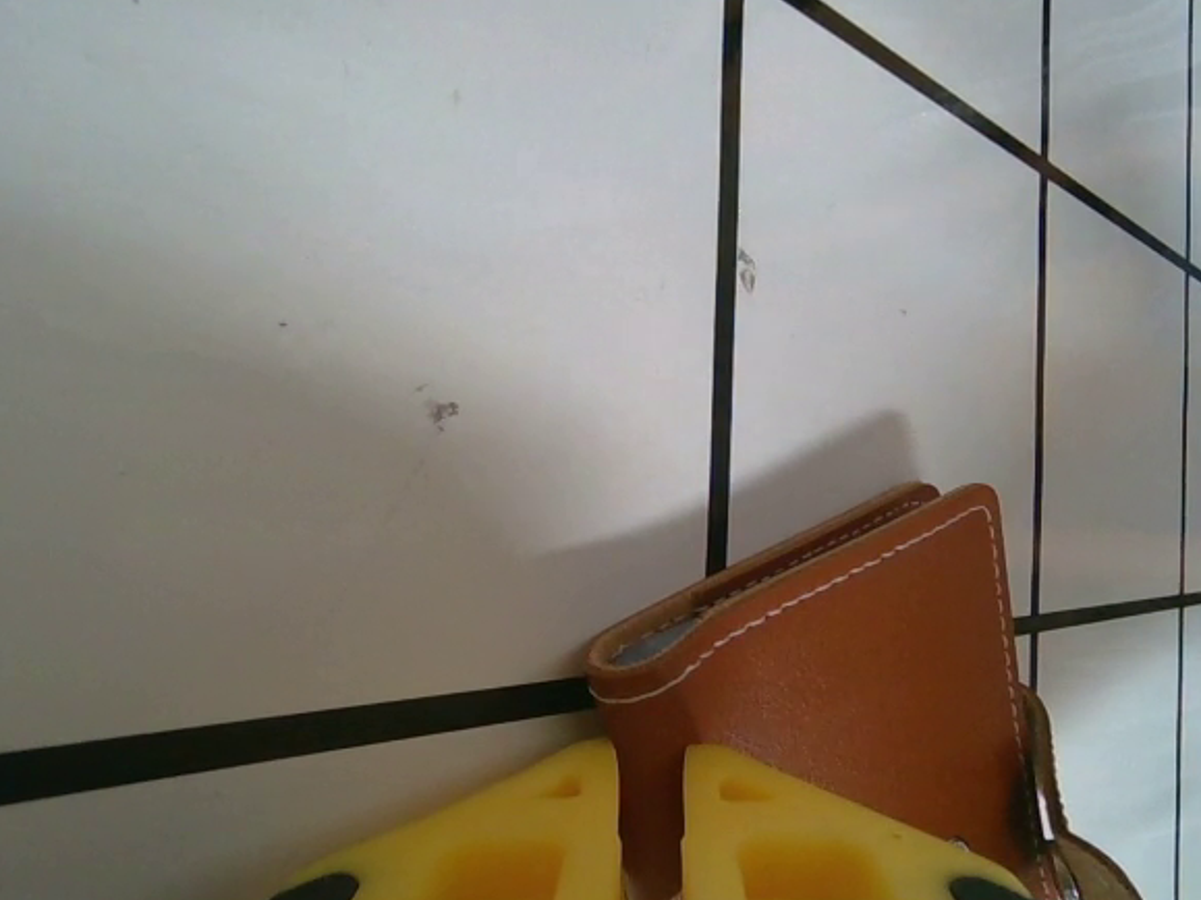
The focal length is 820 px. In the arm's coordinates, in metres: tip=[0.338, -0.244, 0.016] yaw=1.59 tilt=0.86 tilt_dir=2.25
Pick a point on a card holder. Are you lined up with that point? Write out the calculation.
Card holder: pixel (863, 662)
Spot straight below the gripper: (653, 786)
Error right in the image ≈ 0.028 m
Error up in the image ≈ 0.011 m
Image right, in the arm's axes = (cos(yaw), sin(yaw)) = (cos(1.59), sin(1.59)) = (-0.019, 1.000)
Image up, in the arm's axes = (-sin(yaw), cos(yaw)) = (-1.000, -0.019)
Move = error right × image right + error up × image up = 0.028 × (-0.019, 1.000) + 0.011 × (-1.000, -0.019) = (-0.012, 0.028) m
New position = tip + move = (0.338, -0.244) + (-0.012, 0.028) = (0.326, -0.216) m
Length of the move = √((-0.012)² + 0.028²) = 0.030 m
Lined up (within 0.02 m)? 0.030 ≥ 0.02, so no
